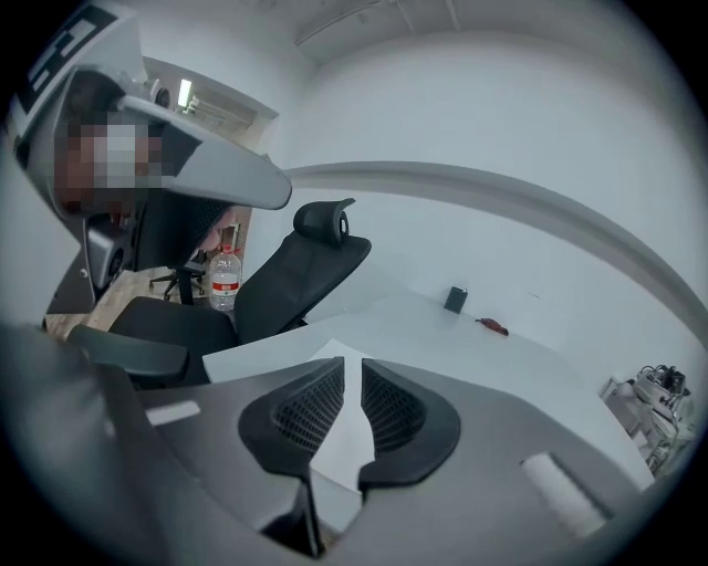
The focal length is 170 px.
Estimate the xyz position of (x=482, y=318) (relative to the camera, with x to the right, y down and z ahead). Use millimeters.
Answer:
(1395, 427, 1561)

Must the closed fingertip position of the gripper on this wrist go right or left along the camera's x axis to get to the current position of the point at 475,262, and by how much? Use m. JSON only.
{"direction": "right", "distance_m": 1.422}

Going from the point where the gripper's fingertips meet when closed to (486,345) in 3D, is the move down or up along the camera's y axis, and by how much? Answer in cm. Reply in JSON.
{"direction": "down", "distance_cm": 39.9}

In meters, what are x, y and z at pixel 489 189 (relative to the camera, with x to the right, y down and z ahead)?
(1.619, -1.078, 1.571)

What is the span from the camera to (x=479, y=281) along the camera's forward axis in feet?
5.642

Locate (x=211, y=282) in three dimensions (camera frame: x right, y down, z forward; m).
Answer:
(-2.161, 0.044, 2.145)

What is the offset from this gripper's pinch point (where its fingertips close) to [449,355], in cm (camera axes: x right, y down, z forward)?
(46.6, 31.2, 60.8)

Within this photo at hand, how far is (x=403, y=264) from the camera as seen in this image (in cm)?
224.2

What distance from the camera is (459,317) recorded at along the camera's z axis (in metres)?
1.484

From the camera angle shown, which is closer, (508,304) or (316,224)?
(316,224)

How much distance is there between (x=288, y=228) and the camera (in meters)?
3.612

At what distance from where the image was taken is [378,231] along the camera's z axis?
2.417 m

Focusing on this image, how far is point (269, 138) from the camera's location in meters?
3.062

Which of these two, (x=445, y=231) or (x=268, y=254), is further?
(x=268, y=254)

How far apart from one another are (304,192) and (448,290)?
10.722ft

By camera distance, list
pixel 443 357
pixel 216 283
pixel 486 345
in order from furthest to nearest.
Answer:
pixel 216 283, pixel 486 345, pixel 443 357

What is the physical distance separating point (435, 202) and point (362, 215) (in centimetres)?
109.7

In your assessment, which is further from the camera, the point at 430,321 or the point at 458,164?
the point at 458,164

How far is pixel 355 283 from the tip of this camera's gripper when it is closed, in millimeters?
2575

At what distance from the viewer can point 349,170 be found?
263.4 cm

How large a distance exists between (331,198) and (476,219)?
7.670ft

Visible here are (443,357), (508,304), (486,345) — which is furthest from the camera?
(508,304)

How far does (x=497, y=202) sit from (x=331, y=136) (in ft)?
9.423

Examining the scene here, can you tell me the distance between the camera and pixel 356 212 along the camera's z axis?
8.586 feet

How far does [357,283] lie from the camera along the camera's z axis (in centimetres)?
265.9

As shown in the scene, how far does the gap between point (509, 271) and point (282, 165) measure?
466.7cm

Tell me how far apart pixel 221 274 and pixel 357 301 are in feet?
7.003
